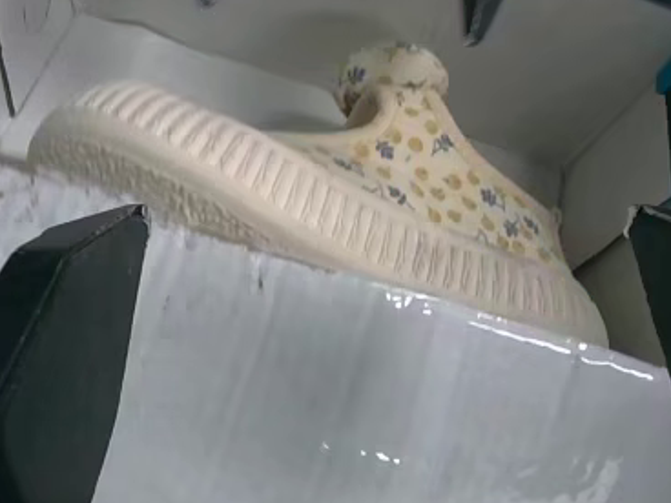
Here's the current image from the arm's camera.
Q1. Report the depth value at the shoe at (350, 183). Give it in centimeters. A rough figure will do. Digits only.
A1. 18

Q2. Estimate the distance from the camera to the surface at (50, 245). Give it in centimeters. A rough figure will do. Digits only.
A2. 8

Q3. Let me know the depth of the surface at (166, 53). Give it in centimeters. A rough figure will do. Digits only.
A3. 25

